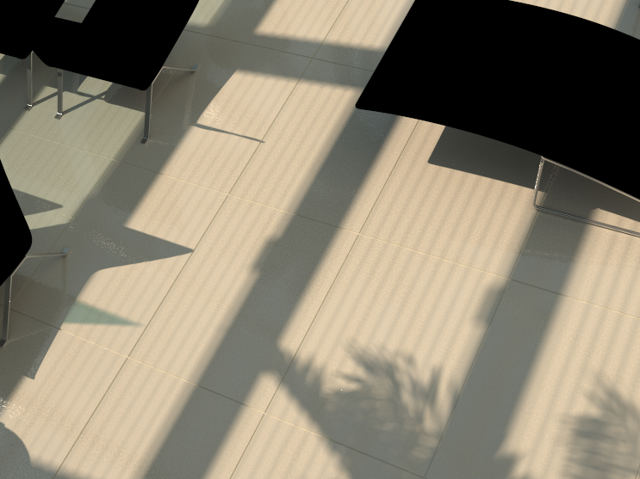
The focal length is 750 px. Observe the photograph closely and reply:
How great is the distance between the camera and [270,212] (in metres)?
4.28

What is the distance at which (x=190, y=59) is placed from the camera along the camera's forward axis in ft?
16.7

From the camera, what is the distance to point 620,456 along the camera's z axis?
10.7ft

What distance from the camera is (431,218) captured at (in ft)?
13.5

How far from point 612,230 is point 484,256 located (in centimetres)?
65

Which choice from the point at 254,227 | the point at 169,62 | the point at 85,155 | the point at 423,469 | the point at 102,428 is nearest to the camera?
the point at 423,469

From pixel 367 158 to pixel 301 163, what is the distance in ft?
1.23

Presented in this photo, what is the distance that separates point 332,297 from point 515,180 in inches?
46.8

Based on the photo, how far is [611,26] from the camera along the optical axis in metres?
4.77

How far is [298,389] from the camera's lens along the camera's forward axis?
3.62 m

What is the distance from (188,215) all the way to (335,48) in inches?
58.6

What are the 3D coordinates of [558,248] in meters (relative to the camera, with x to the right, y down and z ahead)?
(1.21, 0.05, 3.92)

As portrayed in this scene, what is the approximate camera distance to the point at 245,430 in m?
3.53

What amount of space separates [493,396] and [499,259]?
76 centimetres

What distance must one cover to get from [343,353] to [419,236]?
2.57 ft

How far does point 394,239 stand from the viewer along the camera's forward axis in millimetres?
4071

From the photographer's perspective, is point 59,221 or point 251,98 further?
point 251,98

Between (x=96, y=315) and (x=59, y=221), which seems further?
(x=59, y=221)

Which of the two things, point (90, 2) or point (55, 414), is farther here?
point (90, 2)

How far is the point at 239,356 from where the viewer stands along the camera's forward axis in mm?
3766

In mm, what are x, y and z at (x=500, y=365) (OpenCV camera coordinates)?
(856, 602, 3575)

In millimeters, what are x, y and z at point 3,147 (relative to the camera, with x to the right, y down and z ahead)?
(-2034, -589, 4855)

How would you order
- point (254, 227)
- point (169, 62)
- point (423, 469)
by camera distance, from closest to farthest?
point (423, 469), point (254, 227), point (169, 62)
